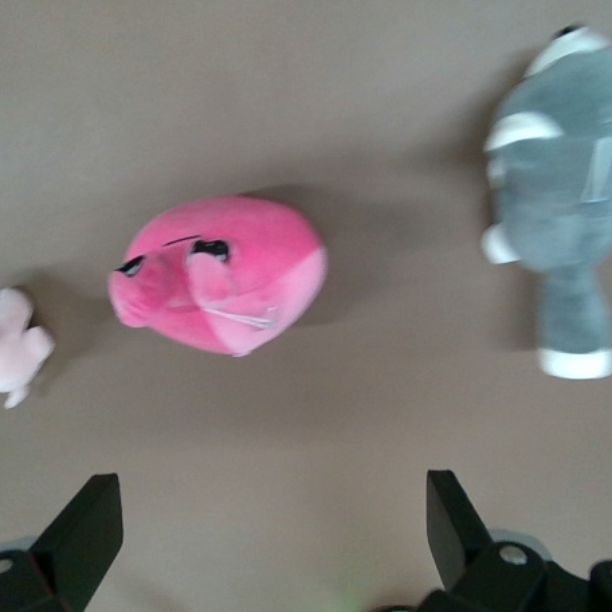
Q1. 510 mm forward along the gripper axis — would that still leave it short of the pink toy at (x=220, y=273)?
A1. No.

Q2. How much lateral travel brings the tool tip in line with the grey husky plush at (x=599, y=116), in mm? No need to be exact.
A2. The horizontal offset in the image from the tool tip to the grey husky plush at (x=599, y=116) is 193 mm right.

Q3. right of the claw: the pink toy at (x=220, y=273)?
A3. No.

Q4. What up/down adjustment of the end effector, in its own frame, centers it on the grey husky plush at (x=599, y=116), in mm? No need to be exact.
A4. On the wrist cam picture, the grey husky plush at (x=599, y=116) is away from where the fingers aim, vertically, by 150 mm up.

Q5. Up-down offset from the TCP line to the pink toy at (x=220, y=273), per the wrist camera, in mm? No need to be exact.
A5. In the tool frame, the up-or-down offset from the tool line to the pink toy at (x=220, y=273) is 49 mm up.

